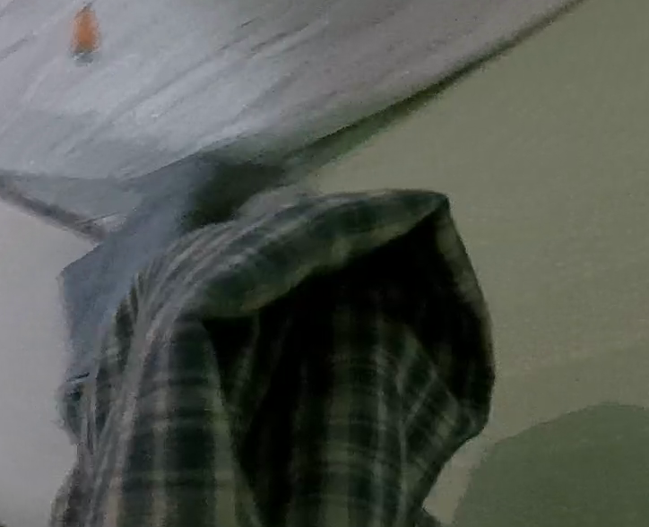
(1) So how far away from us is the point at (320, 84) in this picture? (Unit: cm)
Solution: Maybe 64.3 centimetres.
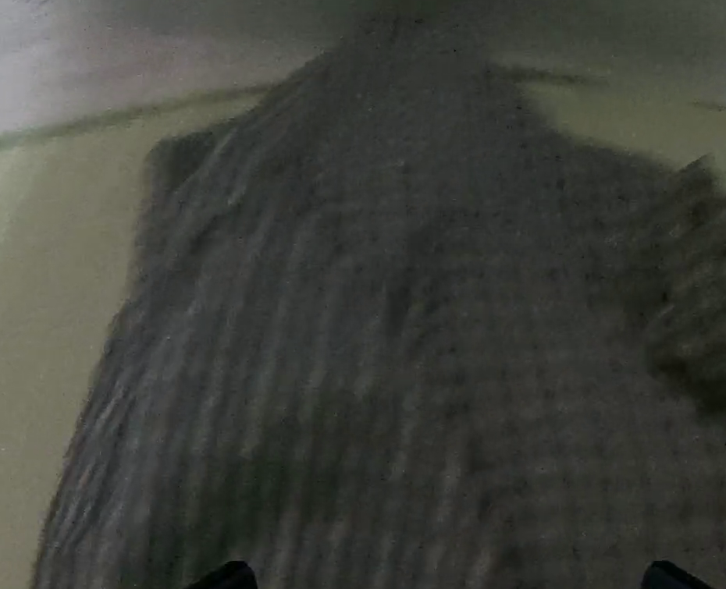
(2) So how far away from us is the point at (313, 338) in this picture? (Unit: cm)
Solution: Maybe 21.5 centimetres.
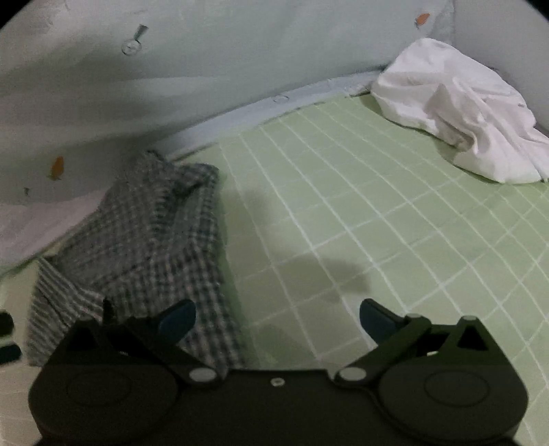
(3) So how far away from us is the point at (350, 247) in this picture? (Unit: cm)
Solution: Maybe 22.0 centimetres.
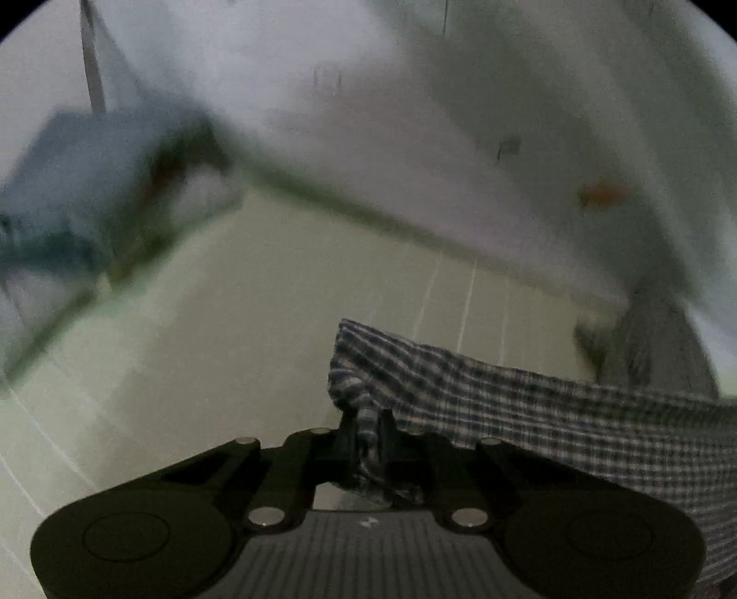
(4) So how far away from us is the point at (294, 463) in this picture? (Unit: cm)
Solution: Maybe 7.8 centimetres.
